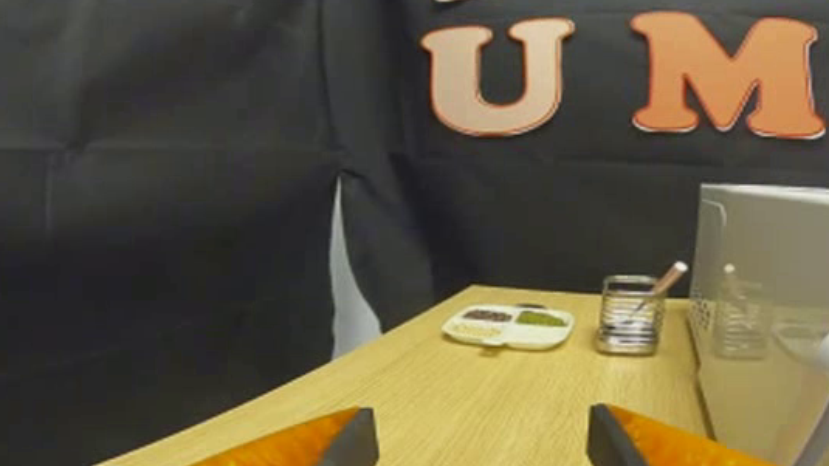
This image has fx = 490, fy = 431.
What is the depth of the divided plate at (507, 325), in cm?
69.7
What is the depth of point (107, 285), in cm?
63.1
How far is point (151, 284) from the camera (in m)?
0.715
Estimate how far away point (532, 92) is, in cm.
97.6
